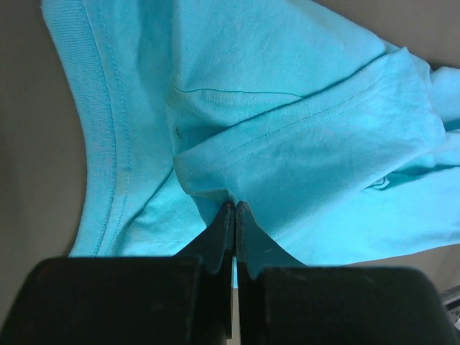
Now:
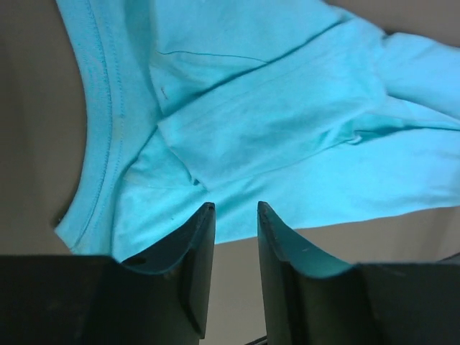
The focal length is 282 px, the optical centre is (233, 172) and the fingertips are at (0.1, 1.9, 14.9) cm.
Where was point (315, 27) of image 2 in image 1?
[361, 57]
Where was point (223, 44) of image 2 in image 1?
[258, 79]
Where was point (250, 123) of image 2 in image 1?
[283, 168]
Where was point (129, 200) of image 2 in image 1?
[132, 254]
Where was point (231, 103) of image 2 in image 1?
[258, 142]
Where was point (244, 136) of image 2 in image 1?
[277, 183]
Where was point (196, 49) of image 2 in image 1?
[224, 86]
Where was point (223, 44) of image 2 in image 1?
[257, 80]
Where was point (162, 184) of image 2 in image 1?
[170, 238]
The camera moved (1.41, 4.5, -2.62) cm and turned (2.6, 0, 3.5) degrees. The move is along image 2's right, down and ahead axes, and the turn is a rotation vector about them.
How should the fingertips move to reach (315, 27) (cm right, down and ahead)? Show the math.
Same point in image 1: (361, 57)
Lens distortion: small
Without the rotation = (361, 57) rotated by (-2.6, 0, -3.5) degrees = (352, 64)
Disparity in x = 352 − 315 = 37 px
Pixels from centre = 352 − 233 = 119 px
Depth = (focal length × move right − pixels from centre × move ahead) ÷ disparity = (282 × 1.41 − 119 × (-2.62)) ÷ 37 = (397.62 − (-311.78)) ÷ 37 = 709.4 ÷ 37 = 19.2 cm
Right of the camera = (x − centre x) × depth ÷ focal length = (315 − 233) × 19.2 ÷ 282 = 5.6 cm
Down from the camera = (y − centre y) × depth ÷ focal length = (27 − 172) × 19.2 ÷ 282 = -9.9 cm
Offset = (right, down, depth) − fingertips = (5.6, -9.9, 19.2) − (0.1, 1.9, 14.9) = (5.5, -11.8, 4.3) cm
Is that point where the fingertips would close? no
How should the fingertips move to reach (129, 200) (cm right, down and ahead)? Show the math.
Same point in image 1: (132, 254)
Lens distortion: small
Without the rotation = (132, 254) rotated by (-2.6, 0, -3.5) degrees = (136, 274)
Disparity in y = 274 − 200 = 74 px
Pixels from centre = 274 − 172 = 102 px
Depth = (focal length × move down − pixels from centre × move ahead) ÷ disparity = (282 × 4.5 − 102 × (-2.62)) ÷ 74 = (1269 − (-267.24)) ÷ 74 = 1536.24 ÷ 74 = 20.8 cm
Right of the camera = (x − centre x) × depth ÷ focal length = (129 − 233) × 20.8 ÷ 282 = -7.7 cm
Down from the camera = (y − centre y) × depth ÷ focal length = (200 − 172) × 20.8 ÷ 282 = 2.1 cm
Offset = (right, down, depth) − fingertips = (-7.7, 2.1, 20.8) − (0.1, 1.9, 14.9) = (-7.8, 0.2, 5.9) cm
Is that point where the fingertips would close? no
